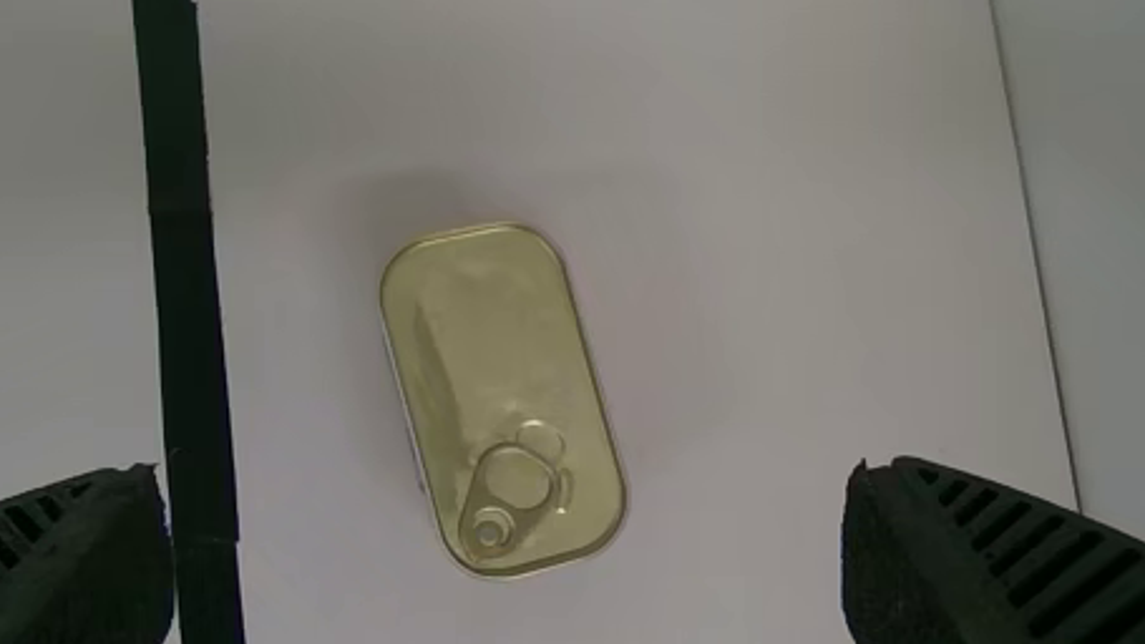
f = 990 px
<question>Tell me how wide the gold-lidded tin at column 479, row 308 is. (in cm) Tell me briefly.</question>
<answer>The true width of the gold-lidded tin at column 479, row 308 is 5.4 centimetres.</answer>
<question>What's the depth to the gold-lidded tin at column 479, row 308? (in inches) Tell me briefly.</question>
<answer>The z-distance from the camera to the gold-lidded tin at column 479, row 308 is 11.2 inches.</answer>
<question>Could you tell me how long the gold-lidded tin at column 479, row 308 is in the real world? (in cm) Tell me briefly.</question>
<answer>Measured end to end, the gold-lidded tin at column 479, row 308 is approximately 10.0 centimetres.</answer>
